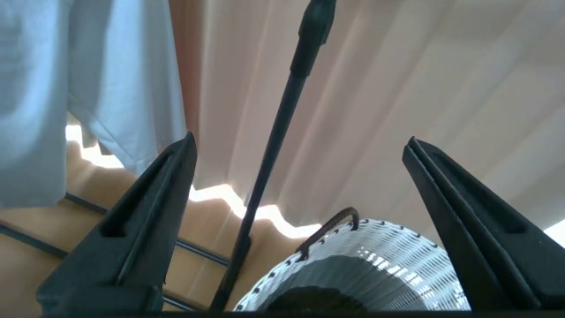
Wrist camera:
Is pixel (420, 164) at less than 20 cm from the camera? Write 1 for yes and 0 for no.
1

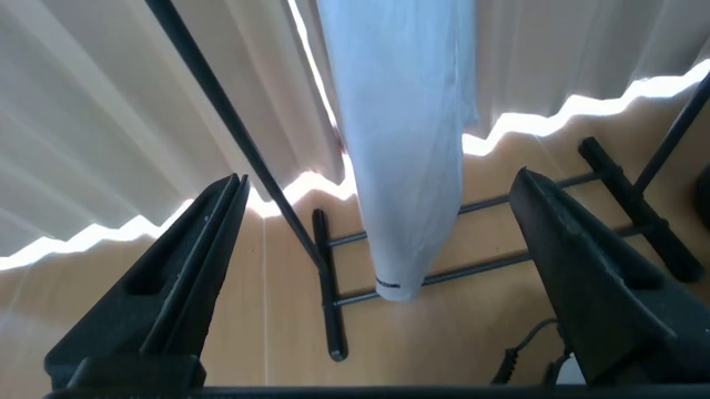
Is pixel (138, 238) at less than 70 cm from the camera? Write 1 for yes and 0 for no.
0

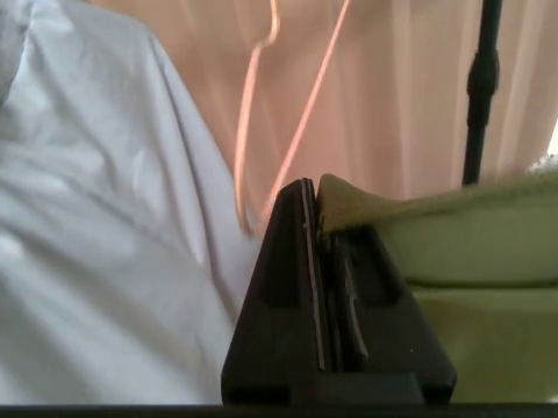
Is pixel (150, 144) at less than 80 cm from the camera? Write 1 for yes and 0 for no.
1

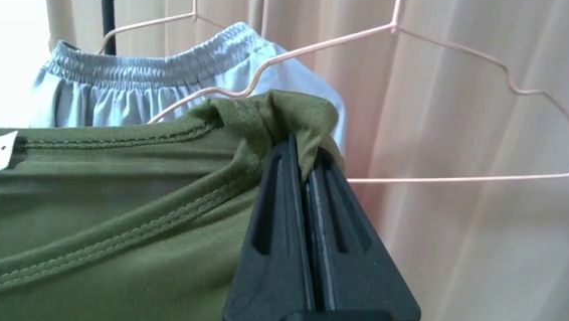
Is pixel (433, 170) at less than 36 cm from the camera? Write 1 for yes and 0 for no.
0

